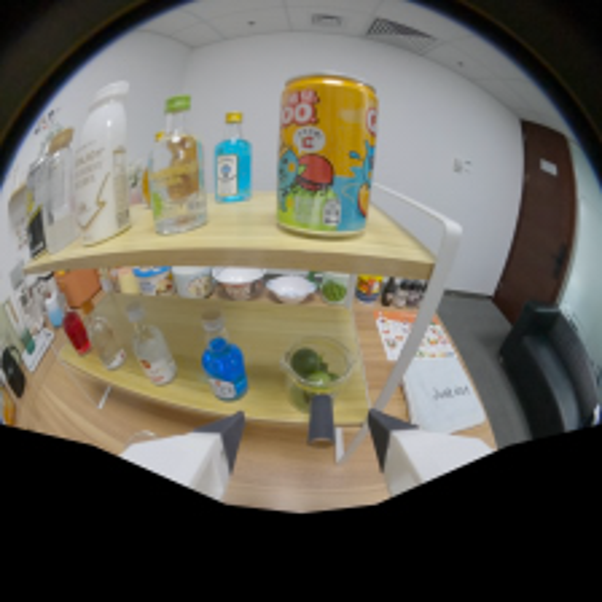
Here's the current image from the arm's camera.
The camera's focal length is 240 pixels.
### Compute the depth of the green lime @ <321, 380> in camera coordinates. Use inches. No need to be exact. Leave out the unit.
7

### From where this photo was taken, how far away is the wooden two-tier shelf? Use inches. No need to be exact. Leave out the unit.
5

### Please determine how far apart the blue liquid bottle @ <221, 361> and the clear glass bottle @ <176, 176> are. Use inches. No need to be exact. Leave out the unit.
6

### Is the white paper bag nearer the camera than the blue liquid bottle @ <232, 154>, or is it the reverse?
blue liquid bottle

